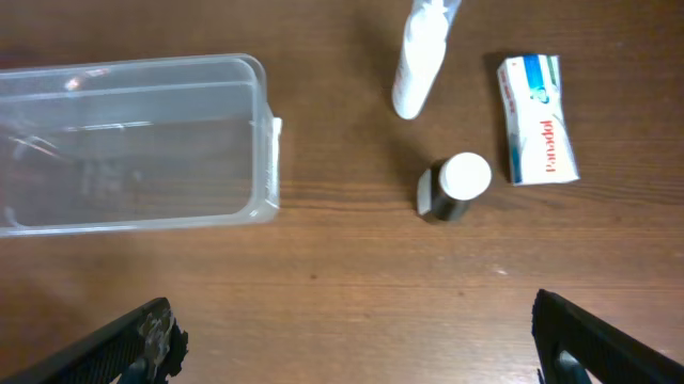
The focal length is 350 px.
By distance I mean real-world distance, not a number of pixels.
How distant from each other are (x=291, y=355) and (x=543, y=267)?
25.0 centimetres

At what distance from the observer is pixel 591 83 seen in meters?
0.353

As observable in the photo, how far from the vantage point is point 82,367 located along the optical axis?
62 mm

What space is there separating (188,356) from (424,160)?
29.7 cm

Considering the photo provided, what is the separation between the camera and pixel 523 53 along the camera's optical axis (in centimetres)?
36.2

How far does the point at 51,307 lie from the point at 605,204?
552mm

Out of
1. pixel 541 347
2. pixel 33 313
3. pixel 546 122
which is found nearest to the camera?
pixel 541 347

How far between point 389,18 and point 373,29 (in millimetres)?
22

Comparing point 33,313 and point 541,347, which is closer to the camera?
point 541,347

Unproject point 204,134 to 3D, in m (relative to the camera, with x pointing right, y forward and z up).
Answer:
(-0.142, 0.365, 0.059)

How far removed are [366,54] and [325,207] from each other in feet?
0.560

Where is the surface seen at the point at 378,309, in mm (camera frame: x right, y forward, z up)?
(37, 324, -111)

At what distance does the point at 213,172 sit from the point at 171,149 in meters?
0.053

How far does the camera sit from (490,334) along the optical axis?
1.033ft

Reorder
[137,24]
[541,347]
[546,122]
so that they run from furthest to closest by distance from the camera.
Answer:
[137,24], [546,122], [541,347]

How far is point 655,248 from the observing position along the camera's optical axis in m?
0.321

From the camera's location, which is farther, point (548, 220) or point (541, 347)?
point (548, 220)

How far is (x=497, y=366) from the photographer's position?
12.19 inches

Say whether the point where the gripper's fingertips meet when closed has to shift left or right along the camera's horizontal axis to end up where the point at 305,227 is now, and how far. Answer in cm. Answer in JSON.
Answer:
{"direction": "left", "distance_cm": 3.3}

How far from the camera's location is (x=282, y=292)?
332mm

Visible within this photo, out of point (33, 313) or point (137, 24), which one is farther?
point (137, 24)

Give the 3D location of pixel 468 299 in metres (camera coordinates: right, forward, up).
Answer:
(0.121, 0.321, -0.101)

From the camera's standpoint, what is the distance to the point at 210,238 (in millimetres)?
345

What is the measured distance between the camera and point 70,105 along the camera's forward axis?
0.324 m

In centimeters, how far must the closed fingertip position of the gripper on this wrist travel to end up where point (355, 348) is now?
25.0

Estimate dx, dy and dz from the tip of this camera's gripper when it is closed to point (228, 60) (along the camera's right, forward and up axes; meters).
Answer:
(-0.085, 0.171, 0.136)

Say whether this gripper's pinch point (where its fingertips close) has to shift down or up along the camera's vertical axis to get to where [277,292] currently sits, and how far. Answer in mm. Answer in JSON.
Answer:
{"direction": "down", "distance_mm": 63}
